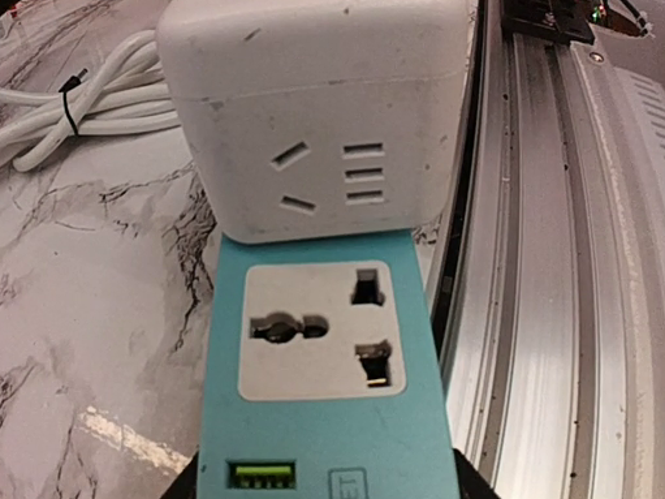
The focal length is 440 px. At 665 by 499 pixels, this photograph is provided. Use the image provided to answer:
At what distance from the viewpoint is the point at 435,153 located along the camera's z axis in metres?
0.085

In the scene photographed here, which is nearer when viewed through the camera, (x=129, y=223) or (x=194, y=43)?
(x=194, y=43)

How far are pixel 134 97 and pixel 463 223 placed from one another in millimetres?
157

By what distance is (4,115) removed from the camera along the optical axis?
217 mm

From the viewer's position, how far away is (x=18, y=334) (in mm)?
125

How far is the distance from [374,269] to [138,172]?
4.89 inches

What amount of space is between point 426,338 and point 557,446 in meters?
0.058

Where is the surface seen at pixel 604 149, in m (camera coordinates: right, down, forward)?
(0.131, -0.048, 0.180)

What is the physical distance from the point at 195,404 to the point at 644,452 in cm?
13.1

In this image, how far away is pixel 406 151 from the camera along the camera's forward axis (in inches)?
3.32

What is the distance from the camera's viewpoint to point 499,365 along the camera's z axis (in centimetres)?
11.9

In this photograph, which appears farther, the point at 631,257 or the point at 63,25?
the point at 63,25

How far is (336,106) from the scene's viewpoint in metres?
0.075

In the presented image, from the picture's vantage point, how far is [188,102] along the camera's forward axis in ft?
0.239

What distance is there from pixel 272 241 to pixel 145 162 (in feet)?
0.349

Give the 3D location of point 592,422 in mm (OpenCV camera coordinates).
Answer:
(75, 50, 105)

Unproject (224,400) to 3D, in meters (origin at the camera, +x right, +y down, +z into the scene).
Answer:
(-0.021, 0.029, 0.079)

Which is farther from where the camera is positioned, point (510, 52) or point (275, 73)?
point (510, 52)

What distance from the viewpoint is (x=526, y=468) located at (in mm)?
99

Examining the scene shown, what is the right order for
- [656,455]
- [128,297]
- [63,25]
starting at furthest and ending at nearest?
[63,25], [128,297], [656,455]

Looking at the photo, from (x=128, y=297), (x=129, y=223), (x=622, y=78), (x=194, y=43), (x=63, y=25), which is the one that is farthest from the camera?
(x=63, y=25)

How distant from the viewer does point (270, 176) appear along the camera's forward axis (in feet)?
0.283

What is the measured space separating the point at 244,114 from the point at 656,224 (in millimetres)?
170
